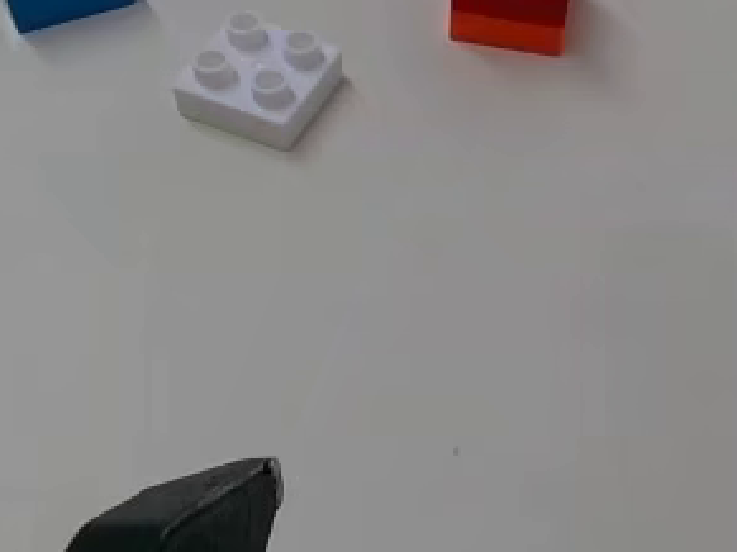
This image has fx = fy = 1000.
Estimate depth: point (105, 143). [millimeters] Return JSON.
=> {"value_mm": 267}
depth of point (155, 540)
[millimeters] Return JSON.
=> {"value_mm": 74}
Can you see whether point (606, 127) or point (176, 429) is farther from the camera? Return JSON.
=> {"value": "point (606, 127)"}
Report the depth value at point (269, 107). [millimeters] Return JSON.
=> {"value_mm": 261}
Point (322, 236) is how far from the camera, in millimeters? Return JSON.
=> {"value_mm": 245}
